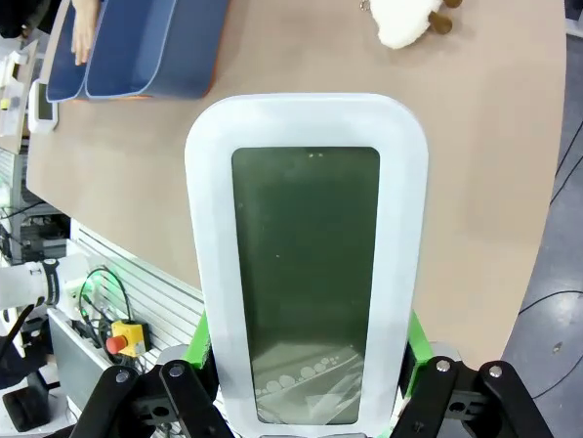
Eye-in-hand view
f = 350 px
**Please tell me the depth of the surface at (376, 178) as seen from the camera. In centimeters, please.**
About 8.9 cm.

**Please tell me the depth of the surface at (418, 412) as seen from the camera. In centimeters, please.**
About 8.0 cm.

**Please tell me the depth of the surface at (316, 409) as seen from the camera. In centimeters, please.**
About 11.3 cm.

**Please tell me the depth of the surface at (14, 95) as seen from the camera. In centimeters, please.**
About 140.8 cm.

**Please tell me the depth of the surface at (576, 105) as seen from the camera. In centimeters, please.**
About 84.0 cm.

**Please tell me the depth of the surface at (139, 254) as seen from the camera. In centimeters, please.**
About 53.1 cm.

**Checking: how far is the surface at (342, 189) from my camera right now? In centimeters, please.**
About 9.0 cm.

